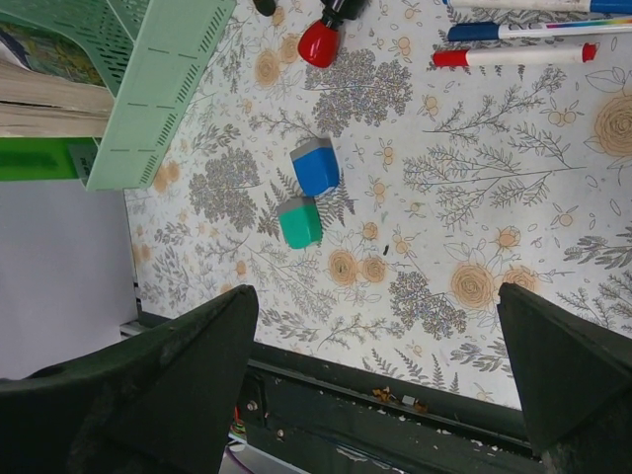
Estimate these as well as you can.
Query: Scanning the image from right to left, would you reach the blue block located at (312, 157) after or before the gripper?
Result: after
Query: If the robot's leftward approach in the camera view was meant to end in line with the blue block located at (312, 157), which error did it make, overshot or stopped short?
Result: stopped short
